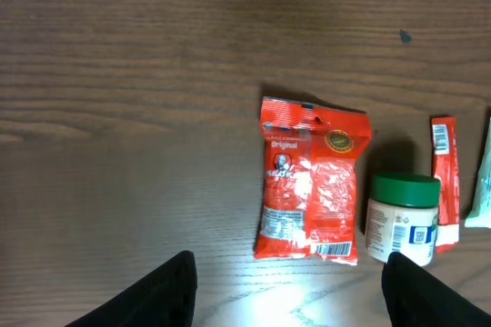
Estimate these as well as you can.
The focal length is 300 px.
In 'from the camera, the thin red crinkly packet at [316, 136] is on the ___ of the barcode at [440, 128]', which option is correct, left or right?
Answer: Left
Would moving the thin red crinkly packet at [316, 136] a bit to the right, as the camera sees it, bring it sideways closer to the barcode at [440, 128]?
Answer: Yes
